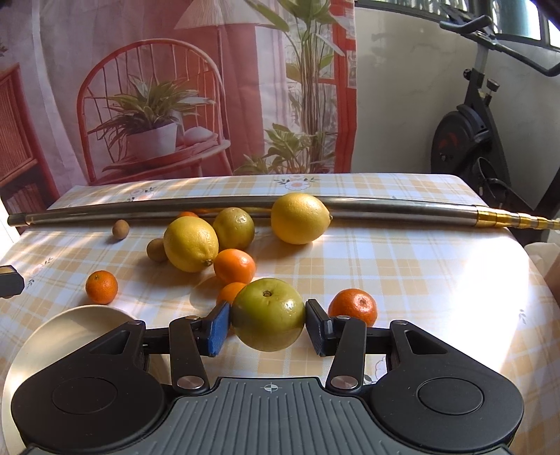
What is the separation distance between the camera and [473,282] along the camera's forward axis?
217 millimetres

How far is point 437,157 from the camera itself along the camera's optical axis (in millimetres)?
1033

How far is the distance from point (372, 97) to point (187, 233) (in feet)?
4.101

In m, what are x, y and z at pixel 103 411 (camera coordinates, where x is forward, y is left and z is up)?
(0.040, 0.037, -0.037)

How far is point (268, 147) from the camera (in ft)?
2.644

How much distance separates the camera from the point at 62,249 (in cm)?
32.7

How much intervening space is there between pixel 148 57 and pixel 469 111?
3.708 feet

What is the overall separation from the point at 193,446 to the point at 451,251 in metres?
0.319

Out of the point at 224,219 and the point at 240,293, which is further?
the point at 224,219

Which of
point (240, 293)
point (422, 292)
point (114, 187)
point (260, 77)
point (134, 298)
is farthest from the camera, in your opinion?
point (260, 77)

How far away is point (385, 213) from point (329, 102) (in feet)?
2.187

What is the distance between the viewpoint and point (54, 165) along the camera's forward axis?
1.663ft

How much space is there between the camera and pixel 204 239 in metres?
0.247

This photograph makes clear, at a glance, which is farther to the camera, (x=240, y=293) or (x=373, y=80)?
(x=373, y=80)

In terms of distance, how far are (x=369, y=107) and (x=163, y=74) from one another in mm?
996

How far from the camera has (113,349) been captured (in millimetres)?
72

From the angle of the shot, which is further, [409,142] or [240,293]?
[409,142]

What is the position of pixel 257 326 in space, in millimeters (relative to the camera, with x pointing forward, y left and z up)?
(127, 6, -41)

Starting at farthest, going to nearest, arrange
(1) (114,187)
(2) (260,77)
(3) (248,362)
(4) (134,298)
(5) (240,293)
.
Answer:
(2) (260,77)
(1) (114,187)
(4) (134,298)
(3) (248,362)
(5) (240,293)

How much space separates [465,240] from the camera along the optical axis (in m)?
0.266

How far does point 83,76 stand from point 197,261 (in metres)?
0.612

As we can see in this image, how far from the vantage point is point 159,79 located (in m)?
0.532

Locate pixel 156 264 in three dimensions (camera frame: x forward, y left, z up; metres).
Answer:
(0.286, 0.130, -0.023)
